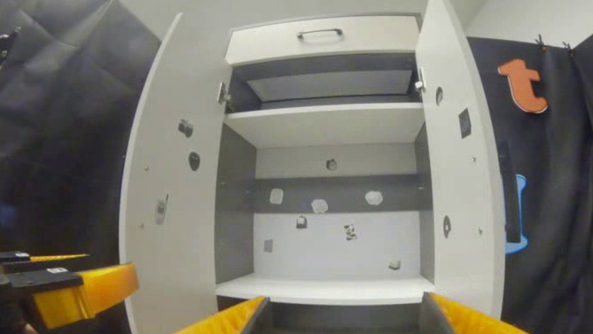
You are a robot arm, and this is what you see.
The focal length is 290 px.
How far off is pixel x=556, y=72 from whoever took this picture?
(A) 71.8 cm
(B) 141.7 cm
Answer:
(A) 71.8 cm
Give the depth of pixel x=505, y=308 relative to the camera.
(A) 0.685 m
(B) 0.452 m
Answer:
(A) 0.685 m
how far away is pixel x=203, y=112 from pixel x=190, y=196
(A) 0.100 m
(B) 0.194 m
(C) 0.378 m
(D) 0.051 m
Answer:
(B) 0.194 m
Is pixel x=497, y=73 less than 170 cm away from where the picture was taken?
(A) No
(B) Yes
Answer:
(B) Yes
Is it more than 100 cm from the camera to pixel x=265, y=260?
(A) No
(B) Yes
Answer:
(A) No
